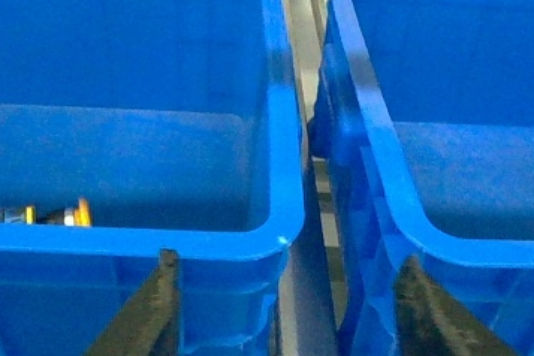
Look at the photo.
gripper to the blue box at (12, 253): go left or go right?
Answer:
left
gripper to the crate at (519, 253): go left or go right?
Answer:
right
Is the crate at (519, 253) still farther away than 8 centimetres along the line the tool tip is pointing?
Answer:
yep
how far do the fingers have to go forward to get to the blue box at (12, 253)
No need to be exact.
Answer:
11 centimetres
